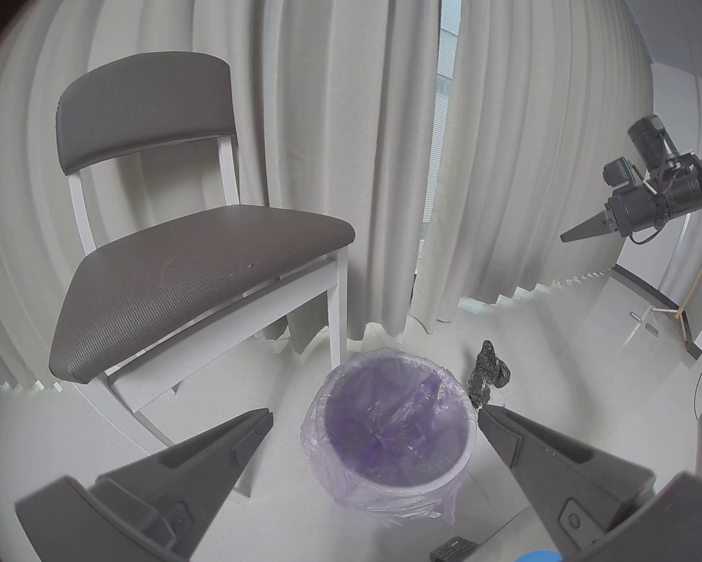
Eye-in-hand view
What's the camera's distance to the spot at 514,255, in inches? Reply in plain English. The depth of the spot at 514,255 is 31.6 inches.
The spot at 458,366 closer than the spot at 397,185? no
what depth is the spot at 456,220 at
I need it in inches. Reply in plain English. In this image, the depth of the spot at 456,220 is roughly 22.0 inches.
